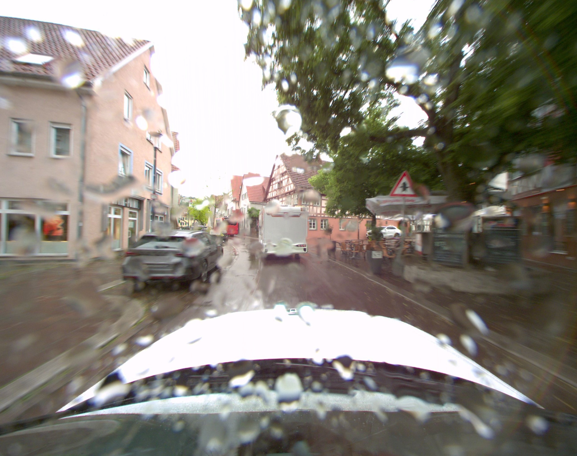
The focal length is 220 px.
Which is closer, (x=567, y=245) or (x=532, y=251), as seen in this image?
(x=567, y=245)

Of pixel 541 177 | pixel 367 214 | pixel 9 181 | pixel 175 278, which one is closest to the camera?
pixel 175 278

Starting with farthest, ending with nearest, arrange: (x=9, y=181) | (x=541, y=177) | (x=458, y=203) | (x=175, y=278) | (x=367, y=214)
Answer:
(x=367, y=214)
(x=541, y=177)
(x=9, y=181)
(x=458, y=203)
(x=175, y=278)

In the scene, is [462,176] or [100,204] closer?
[462,176]

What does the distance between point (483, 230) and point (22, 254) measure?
1498 centimetres

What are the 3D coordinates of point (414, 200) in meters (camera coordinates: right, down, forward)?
(4.25, -0.92, 7.54)

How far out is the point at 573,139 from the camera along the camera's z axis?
13.2ft

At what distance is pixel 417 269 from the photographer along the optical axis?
5.68 meters

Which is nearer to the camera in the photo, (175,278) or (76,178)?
(175,278)

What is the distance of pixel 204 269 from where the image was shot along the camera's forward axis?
20.2ft

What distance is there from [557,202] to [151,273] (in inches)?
557

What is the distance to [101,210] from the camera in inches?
345

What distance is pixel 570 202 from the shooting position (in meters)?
7.70

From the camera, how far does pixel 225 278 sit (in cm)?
667

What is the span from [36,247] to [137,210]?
429 centimetres

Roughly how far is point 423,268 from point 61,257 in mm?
12040

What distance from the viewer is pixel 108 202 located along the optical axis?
8917 mm

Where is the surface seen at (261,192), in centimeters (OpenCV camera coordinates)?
(-567, -611, 3936)

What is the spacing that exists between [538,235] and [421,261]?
7528 mm

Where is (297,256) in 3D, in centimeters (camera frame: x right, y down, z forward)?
(24, 142, 1044)

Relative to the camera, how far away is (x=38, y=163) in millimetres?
7794

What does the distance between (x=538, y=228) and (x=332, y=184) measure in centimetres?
971

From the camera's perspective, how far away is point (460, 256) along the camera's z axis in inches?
211
